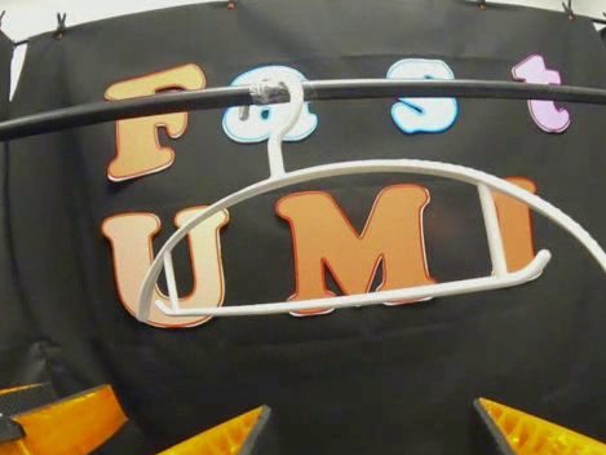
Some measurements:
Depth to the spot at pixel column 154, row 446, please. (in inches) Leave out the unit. 36.7
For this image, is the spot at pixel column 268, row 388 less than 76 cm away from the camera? no
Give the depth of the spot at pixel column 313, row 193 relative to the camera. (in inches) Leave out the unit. 40.5
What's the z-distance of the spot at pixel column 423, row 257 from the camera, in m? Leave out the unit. 1.028
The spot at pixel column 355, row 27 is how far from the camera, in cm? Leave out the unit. 116.3
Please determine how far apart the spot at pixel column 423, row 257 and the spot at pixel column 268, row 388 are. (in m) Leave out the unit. 0.547
